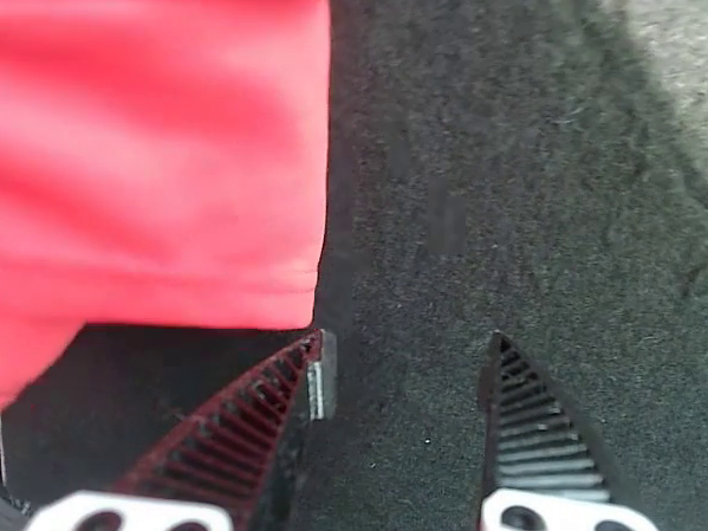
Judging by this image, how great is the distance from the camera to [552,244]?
0.574ft

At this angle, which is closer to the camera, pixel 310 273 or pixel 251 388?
pixel 251 388

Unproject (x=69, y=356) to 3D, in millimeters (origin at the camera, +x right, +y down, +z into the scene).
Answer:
(-106, 34, 199)

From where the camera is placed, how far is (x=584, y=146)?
163 millimetres

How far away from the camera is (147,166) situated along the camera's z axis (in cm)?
16.6

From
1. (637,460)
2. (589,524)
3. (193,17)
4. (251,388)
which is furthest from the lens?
(637,460)

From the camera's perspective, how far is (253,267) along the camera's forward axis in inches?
7.03

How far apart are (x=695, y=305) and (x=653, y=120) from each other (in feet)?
0.219

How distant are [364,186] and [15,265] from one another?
0.371 feet

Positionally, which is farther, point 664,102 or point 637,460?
point 637,460

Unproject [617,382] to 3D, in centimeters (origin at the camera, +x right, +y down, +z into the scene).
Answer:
(9.5, 4.2, 19.5)

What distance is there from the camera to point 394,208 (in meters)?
0.172

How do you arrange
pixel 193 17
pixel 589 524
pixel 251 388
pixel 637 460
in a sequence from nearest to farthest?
1. pixel 589 524
2. pixel 251 388
3. pixel 193 17
4. pixel 637 460

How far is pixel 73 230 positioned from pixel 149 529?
4.82 inches

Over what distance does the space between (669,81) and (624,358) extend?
93 millimetres

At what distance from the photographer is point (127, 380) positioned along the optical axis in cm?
20.1

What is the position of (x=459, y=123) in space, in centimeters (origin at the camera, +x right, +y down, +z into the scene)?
(3.2, -4.3, 16.2)

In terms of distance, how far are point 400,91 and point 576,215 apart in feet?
0.223

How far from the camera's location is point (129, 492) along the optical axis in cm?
8.3

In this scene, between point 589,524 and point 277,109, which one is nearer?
point 589,524

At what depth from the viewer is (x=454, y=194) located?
170 millimetres

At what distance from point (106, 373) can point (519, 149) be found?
16.5 centimetres

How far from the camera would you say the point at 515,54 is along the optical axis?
154mm
